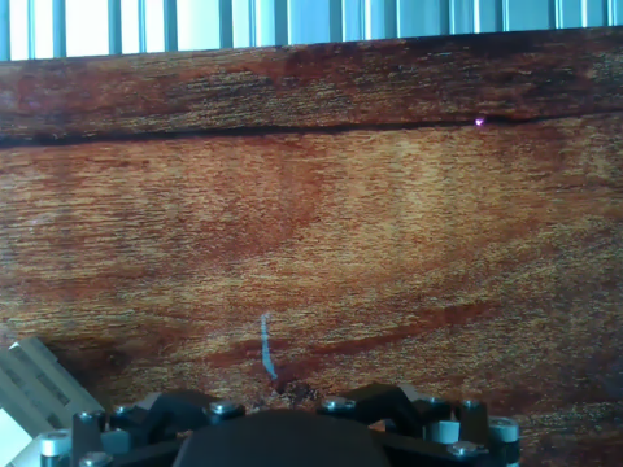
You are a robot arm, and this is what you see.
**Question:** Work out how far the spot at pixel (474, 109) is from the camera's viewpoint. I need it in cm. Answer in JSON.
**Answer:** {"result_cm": 43.5}

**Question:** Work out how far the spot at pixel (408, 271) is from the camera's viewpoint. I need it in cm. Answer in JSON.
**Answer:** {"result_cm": 43.3}

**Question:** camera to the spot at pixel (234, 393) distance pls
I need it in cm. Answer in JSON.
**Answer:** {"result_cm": 42.7}

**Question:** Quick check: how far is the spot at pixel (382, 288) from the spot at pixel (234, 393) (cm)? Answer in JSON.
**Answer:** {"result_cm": 13.2}

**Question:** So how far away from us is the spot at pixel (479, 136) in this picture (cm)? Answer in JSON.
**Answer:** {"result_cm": 43.6}

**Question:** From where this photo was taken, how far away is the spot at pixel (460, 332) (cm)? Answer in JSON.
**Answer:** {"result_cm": 43.5}

